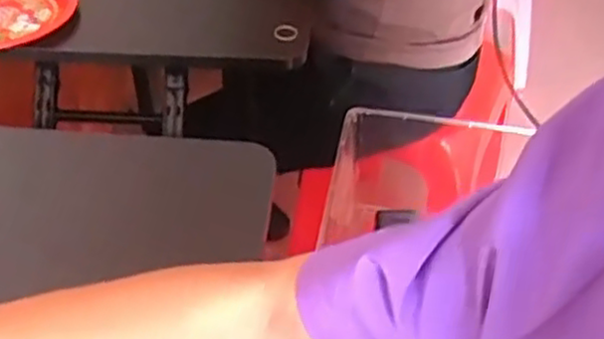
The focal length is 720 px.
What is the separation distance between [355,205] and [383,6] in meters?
0.268

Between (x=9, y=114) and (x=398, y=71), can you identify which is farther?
(x=9, y=114)

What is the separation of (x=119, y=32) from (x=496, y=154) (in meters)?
0.608

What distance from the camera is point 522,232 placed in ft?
0.864

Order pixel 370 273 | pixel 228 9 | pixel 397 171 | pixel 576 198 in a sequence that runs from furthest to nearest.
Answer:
pixel 397 171 > pixel 228 9 > pixel 370 273 > pixel 576 198

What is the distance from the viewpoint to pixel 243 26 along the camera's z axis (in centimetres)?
97.0

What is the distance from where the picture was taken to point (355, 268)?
309mm

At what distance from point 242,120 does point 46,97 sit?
27.6 centimetres

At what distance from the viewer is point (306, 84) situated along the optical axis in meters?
0.969

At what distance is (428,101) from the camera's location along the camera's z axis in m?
1.023

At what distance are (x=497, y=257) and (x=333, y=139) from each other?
786 mm

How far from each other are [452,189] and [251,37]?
43.6 centimetres

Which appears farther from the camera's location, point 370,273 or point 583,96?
point 370,273

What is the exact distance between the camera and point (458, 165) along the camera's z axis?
1.155 metres

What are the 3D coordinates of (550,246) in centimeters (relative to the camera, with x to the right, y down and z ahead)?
(8.5, 2.6, 25.3)

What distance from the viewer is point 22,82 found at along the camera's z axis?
3.734 ft

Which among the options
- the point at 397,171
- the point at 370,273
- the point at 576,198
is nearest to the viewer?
the point at 576,198

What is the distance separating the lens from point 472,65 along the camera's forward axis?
3.395 ft

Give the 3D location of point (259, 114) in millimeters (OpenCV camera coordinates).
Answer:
(-62, -79, 1022)

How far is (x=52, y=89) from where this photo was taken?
899 millimetres

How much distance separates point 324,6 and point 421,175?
0.354m

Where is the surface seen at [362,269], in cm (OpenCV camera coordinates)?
(2.5, 4.2, 30.7)

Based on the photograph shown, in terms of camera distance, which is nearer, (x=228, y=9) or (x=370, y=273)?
(x=370, y=273)
